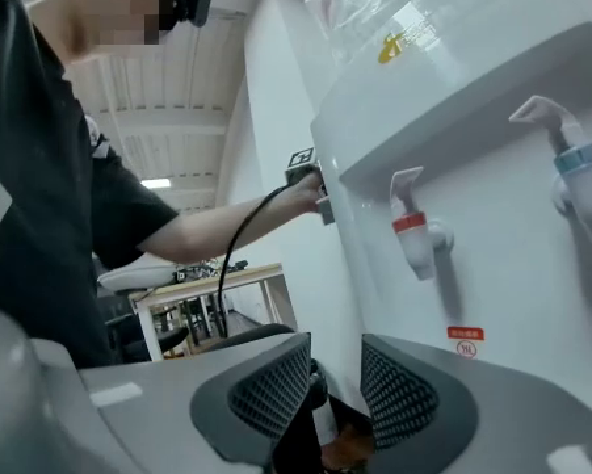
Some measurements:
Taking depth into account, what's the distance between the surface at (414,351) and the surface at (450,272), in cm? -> about 9.6 cm
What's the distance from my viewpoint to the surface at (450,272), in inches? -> about 5.1 in
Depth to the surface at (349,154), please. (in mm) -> about 182 mm
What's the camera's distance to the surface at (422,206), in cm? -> about 14.8 cm
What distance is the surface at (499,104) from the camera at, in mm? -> about 75 mm
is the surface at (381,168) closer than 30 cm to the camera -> yep
